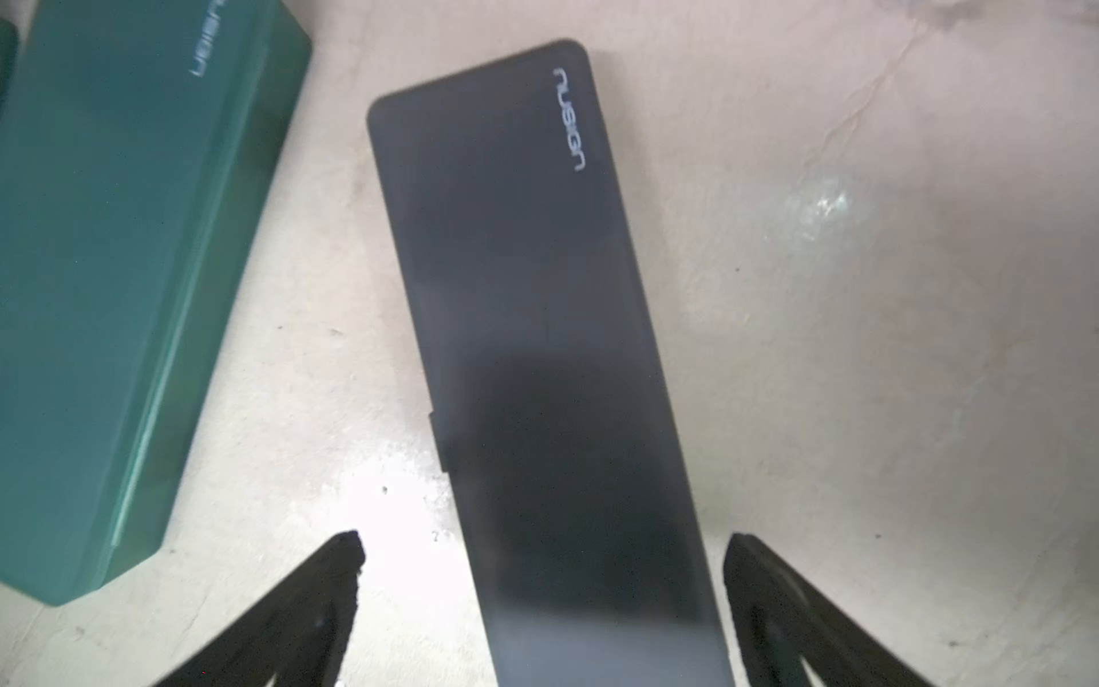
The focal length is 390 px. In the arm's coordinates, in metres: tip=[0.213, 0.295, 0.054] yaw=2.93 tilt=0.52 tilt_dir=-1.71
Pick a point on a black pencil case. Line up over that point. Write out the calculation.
Black pencil case: at (536, 356)
Going straight down, the gripper lands at: (548, 526)
Offset right in the image ≈ -0.003 m
Offset up in the image ≈ 0.048 m
Image right, in the arm's axes = (cos(yaw), sin(yaw)) = (cos(2.93), sin(2.93)) = (-0.978, 0.210)
Image up, in the arm's axes = (-sin(yaw), cos(yaw)) = (-0.210, -0.978)
Move = offset right · image right + offset up · image up = -0.003 · (-0.978, 0.210) + 0.048 · (-0.210, -0.978) = (-0.007, -0.048) m
Goal = tip + move = (0.213, 0.295) + (-0.007, -0.048) = (0.206, 0.247) m
Length of the move = √((-0.007)² + (-0.048)²) = 0.049 m
Lined up before moving (within 0.02 m)? 0.049 ≥ 0.02, so no
